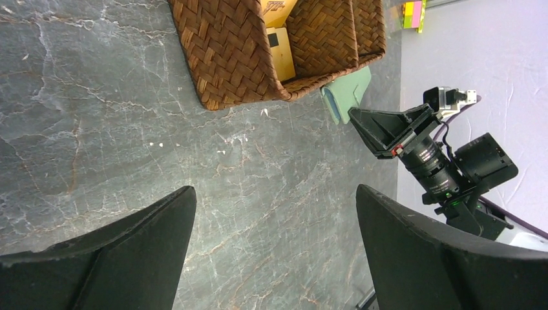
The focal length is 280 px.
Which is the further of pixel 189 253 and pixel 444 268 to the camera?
pixel 189 253

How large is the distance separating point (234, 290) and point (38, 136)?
0.659 ft

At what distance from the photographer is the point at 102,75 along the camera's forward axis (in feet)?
0.548

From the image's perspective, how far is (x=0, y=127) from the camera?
0.133 meters

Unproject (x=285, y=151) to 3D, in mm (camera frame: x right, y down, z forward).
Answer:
(8, -5, 324)

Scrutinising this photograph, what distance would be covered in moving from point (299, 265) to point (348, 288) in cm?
19.6

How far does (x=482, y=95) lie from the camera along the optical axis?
2.260 feet

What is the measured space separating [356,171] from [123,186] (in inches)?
16.09

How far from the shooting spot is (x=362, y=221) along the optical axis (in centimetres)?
13.5

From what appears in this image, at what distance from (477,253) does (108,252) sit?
3.54 inches

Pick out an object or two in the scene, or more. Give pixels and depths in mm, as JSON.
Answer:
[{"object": "card holder", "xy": [349, 93], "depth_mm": 422}]

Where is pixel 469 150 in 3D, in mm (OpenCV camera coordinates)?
(279, -8, 405)

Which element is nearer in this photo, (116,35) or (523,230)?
(116,35)

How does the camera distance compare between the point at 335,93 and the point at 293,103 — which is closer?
the point at 293,103

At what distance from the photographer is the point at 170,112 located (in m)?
0.205

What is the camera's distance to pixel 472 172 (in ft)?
1.314

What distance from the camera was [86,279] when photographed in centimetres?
6.6

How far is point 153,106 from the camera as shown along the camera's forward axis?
0.194 meters
